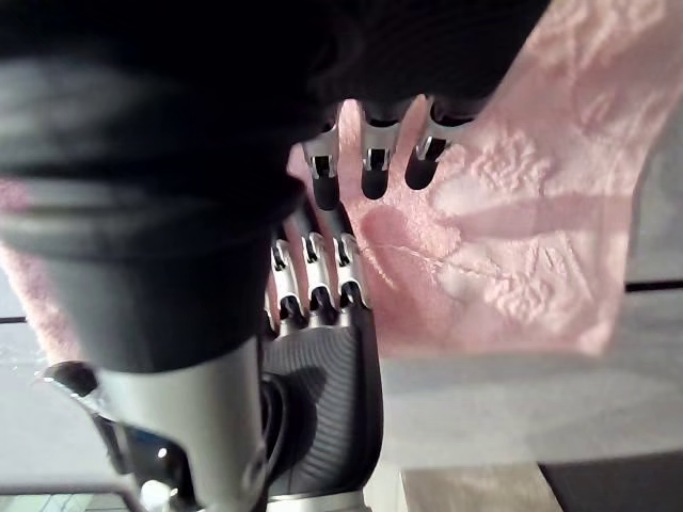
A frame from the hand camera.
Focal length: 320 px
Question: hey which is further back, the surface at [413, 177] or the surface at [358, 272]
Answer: The surface at [358, 272].

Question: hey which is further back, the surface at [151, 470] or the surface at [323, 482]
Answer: The surface at [323, 482].

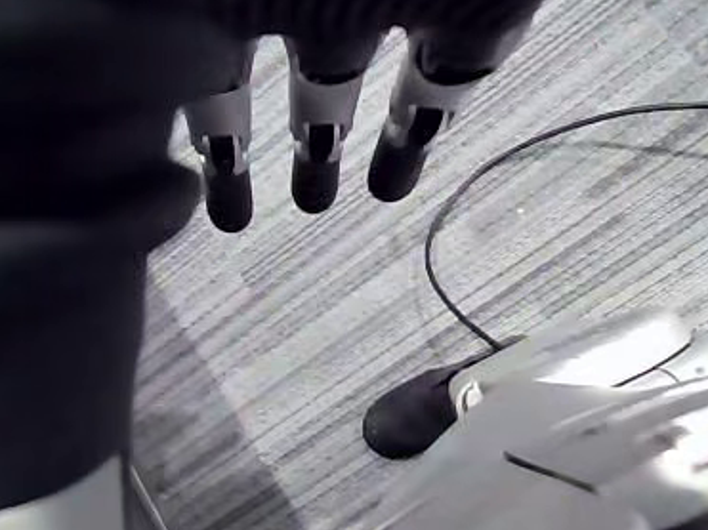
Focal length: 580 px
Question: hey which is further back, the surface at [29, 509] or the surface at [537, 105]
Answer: The surface at [537, 105].

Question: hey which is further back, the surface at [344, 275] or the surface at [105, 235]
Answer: The surface at [344, 275].

